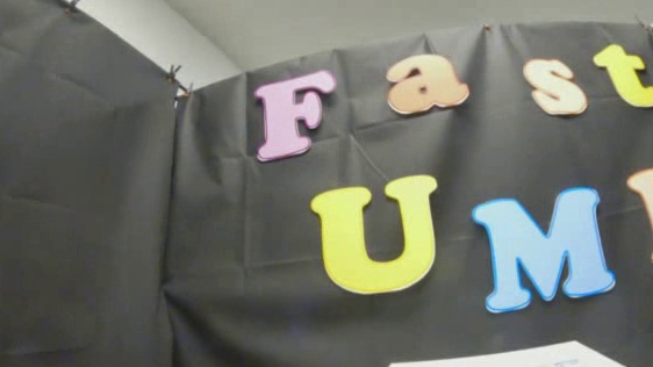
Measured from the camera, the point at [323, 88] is 125.1 cm away.
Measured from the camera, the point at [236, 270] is 101.3 cm away.
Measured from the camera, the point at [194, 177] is 118.7 cm away.
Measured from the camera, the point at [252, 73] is 143.2 cm away.
